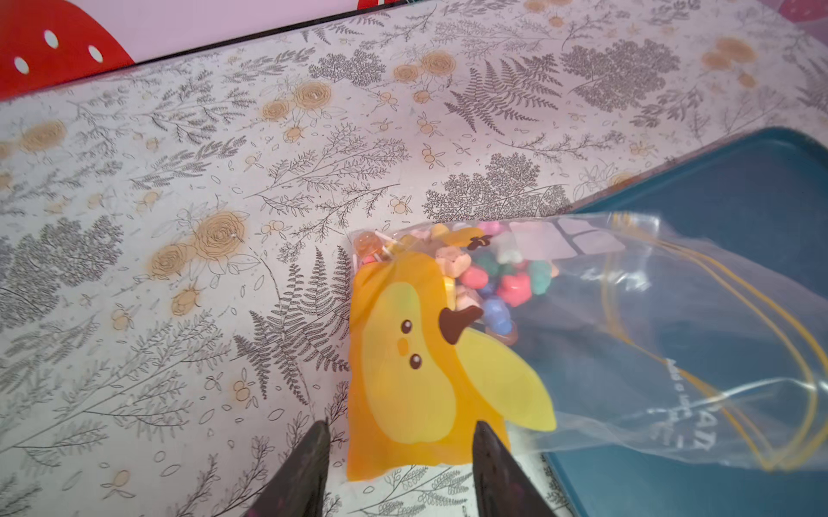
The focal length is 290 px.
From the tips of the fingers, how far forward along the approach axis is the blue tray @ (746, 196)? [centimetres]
Around 18.6 centimetres forward.
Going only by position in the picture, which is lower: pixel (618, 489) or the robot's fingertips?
Pixel (618, 489) is lower in the picture.
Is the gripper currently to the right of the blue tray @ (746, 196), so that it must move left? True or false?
False
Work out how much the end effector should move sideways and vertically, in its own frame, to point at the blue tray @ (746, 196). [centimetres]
It's 29.5 centimetres right and 2.7 centimetres up in the gripper's frame.
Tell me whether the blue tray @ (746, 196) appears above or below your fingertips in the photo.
The blue tray @ (746, 196) appears above the fingertips in the photo.
